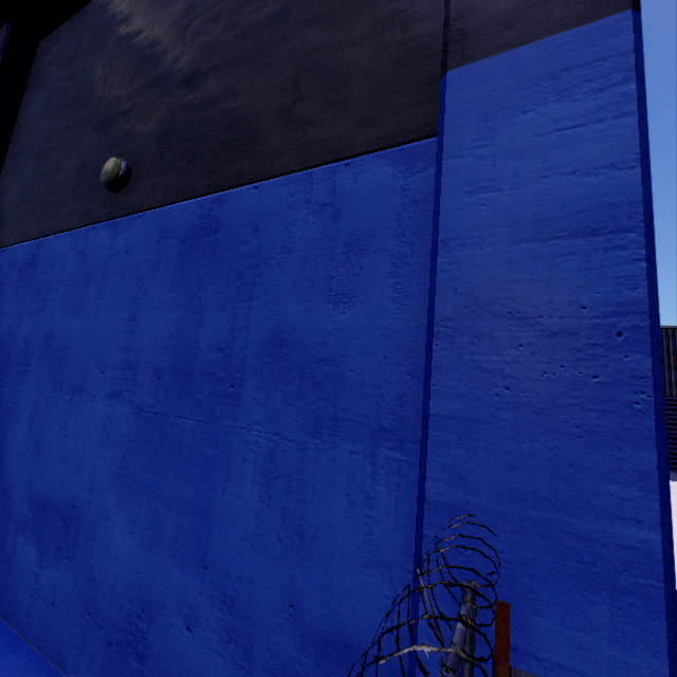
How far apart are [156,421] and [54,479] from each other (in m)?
1.85

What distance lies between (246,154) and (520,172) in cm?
286

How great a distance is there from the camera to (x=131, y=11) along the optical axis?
564cm

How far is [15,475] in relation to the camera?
447 cm

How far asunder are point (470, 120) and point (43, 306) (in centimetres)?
603

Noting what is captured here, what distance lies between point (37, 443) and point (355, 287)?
4705 millimetres

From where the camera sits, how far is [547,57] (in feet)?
6.09

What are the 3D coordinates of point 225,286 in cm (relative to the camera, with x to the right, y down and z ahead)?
(-112, -52, 337)

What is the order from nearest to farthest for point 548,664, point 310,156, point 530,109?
point 548,664 < point 530,109 < point 310,156

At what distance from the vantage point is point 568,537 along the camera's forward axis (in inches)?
56.1

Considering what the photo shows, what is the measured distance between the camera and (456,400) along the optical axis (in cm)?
173

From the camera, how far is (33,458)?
4.35 metres

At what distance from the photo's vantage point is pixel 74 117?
5852mm

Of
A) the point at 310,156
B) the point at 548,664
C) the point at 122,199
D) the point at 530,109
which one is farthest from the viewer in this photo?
the point at 122,199

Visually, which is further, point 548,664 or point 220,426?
point 220,426

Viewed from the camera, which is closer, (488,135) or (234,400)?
(488,135)

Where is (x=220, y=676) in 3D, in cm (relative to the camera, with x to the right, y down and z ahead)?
(-90, 257, 257)

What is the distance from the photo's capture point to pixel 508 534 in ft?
4.99

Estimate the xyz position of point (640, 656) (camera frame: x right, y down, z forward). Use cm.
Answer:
(113, 119, 127)

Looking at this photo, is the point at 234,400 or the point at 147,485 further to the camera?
the point at 147,485

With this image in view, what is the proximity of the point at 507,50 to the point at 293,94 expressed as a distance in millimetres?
2227

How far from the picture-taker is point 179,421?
329cm

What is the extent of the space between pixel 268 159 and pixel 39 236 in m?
4.70
